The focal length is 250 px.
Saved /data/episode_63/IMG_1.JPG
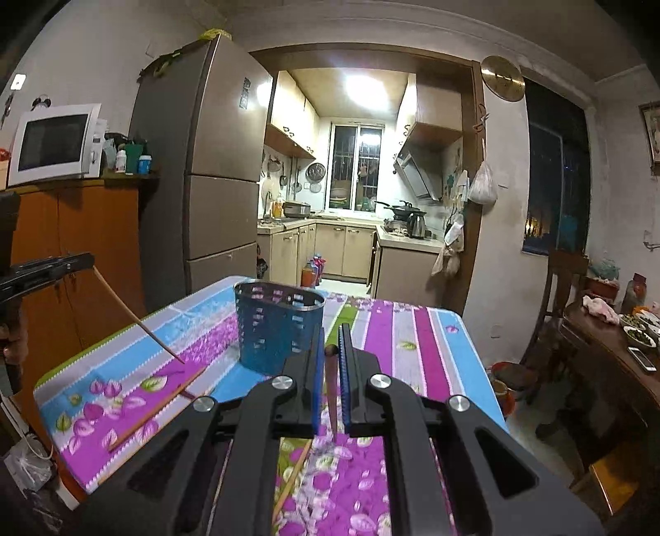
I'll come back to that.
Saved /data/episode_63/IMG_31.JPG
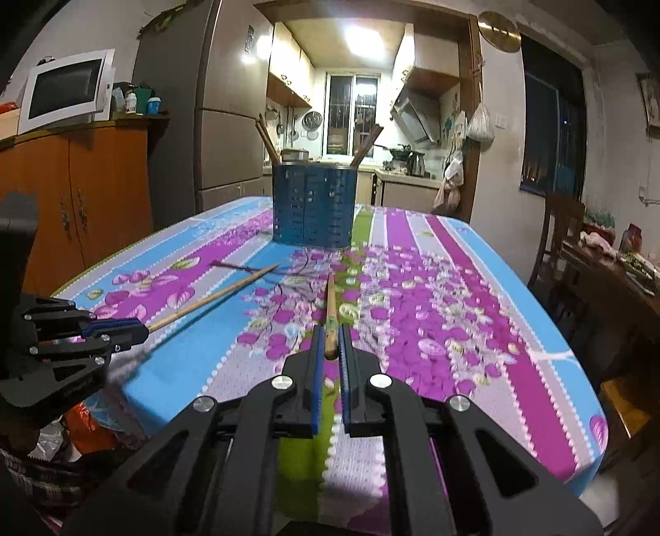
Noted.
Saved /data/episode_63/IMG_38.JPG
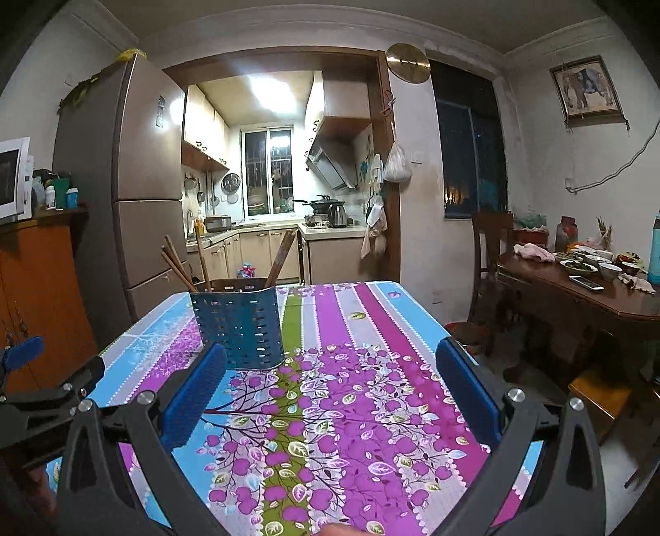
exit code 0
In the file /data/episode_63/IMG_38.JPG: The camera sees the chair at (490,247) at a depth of 169 centimetres.
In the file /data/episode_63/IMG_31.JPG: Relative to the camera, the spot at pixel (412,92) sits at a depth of 185 centimetres.
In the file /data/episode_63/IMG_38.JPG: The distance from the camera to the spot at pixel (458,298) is 181 centimetres.
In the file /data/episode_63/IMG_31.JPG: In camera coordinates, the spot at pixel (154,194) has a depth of 96 centimetres.
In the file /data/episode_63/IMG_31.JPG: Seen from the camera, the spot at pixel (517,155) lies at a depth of 120 centimetres.
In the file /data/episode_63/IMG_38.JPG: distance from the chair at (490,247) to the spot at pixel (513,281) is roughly 100 centimetres
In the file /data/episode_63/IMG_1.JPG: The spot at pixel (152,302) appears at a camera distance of 104 centimetres.
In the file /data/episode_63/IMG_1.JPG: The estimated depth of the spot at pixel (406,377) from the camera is 41 centimetres.
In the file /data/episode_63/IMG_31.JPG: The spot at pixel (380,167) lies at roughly 289 centimetres from the camera.
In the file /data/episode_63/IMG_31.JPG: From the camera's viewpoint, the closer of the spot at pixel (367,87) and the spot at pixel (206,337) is the spot at pixel (206,337).
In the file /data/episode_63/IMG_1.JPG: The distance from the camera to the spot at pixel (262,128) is 124 centimetres.
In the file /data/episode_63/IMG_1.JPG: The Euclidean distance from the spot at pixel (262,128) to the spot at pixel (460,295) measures 159 centimetres.
